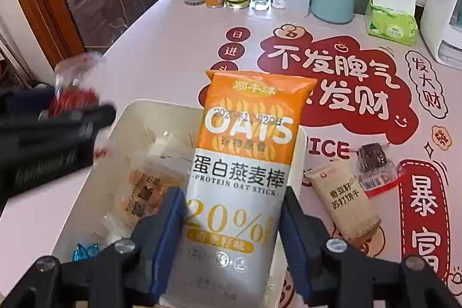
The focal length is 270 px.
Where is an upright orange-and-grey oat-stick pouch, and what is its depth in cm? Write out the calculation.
Location: (242, 186)
Opposite edges: (188, 183), (282, 202)
Size in the image = √((282 − 188)² + (202 − 183)²) = 96 px
Actual size ≈ 4.0 cm
Distance from the camera = focal length × actual size / size in the image = 270 × 4.0 / 96 = 11.2 cm
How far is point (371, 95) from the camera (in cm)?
47.0
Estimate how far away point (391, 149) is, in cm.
39.3
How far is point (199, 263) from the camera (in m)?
0.104
